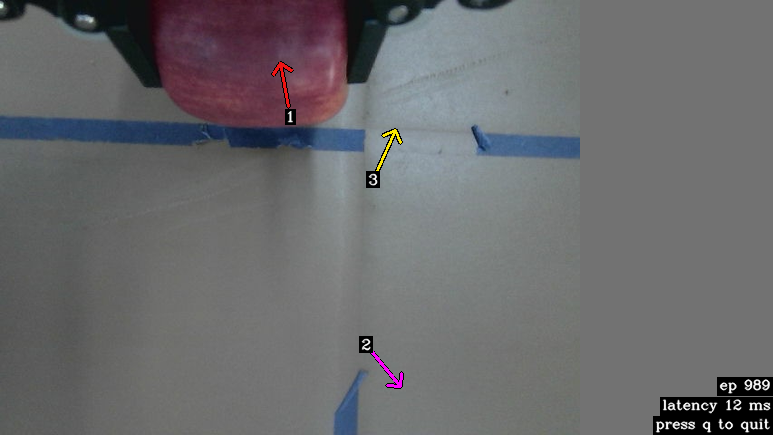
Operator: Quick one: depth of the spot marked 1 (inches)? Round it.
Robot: 5
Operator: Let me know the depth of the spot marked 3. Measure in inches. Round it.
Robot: 7
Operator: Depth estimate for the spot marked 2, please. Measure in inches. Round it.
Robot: 7
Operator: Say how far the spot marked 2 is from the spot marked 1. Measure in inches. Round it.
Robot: 6
